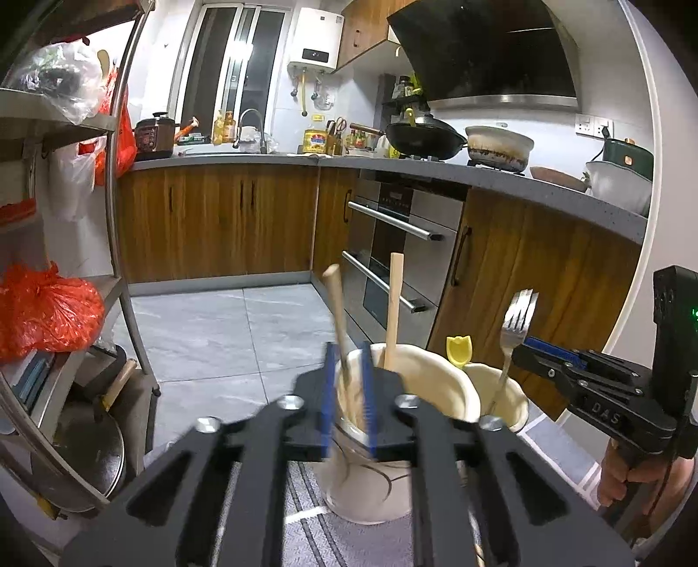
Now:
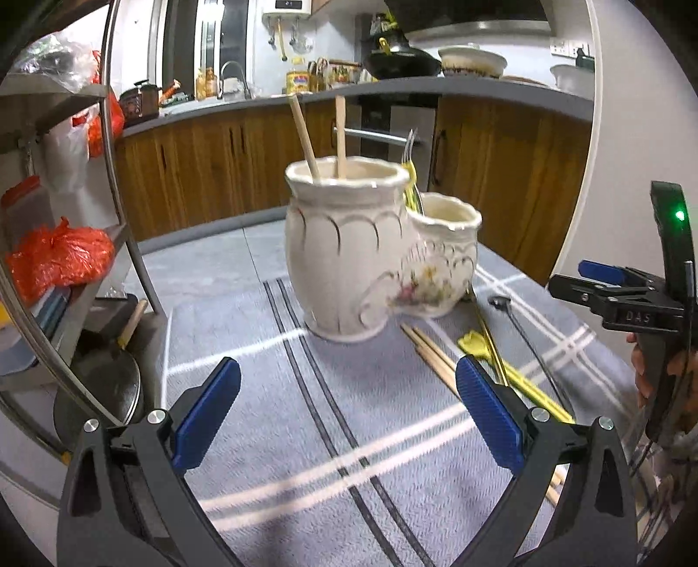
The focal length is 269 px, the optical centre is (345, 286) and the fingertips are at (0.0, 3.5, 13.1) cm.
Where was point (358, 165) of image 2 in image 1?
[411, 358]
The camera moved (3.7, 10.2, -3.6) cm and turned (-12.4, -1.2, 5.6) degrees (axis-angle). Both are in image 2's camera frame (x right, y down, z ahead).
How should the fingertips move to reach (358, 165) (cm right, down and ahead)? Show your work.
Same point in image 1: (411, 358)
Lens distortion: too large to triangulate
Depth by eye ≈ 19.8 cm
Right of the camera ≈ 1.0 cm
Down from the camera ≈ -9.6 cm
Offset = (right, down, depth) − fingertips = (1.0, -9.6, 19.8) − (0.0, 3.5, 13.1) = (1.0, -13.1, 6.7) cm
Would closing now pinch that exact spot? no
